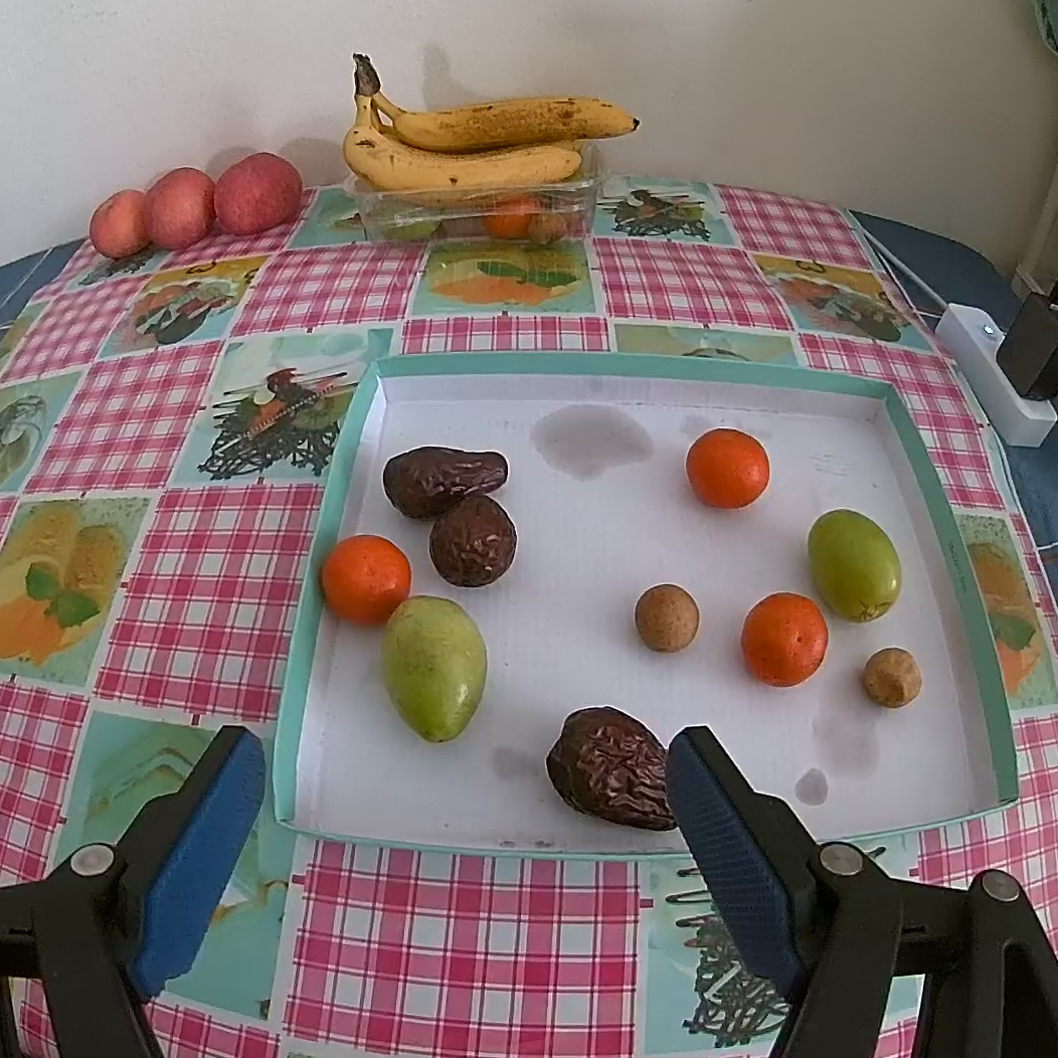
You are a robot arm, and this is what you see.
If the two objects switched spots, which would shift right in the camera's view, the green mango located at x=432, y=650 or the wrinkled dark fruit located at x=605, y=762?
(a) the green mango
(b) the wrinkled dark fruit
a
If a person described the green mango located at x=432, y=650 as being to the left of the wrinkled dark fruit located at x=605, y=762 here, did they make an error?
(a) yes
(b) no
b
